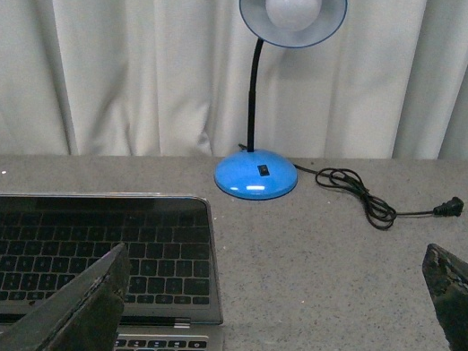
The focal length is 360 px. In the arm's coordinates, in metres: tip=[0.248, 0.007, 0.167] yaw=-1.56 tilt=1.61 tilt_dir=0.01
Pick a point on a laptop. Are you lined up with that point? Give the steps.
Laptop: pixel (172, 343)
Spot straight below the gripper: below the image
Error right in the image ≈ -0.077 m
Error up in the image ≈ 0.146 m
Image right, in the arm's axes = (cos(yaw), sin(yaw)) = (cos(-1.56), sin(-1.56)) = (0.011, -1.000)
Image up, in the arm's axes = (-sin(yaw), cos(yaw)) = (1.000, 0.011)
Move = error right × image right + error up × image up = -0.077 × (0.011, -1.000) + 0.146 × (1.000, 0.011) = (0.145, 0.079) m
Goal = tip + move = (0.248, 0.007) + (0.145, 0.079) = (0.393, 0.086) m
Distance to move = √(0.145² + 0.079²) = 0.165 m
Lined up (within 0.02 m)? 0.165 ≥ 0.02, so no
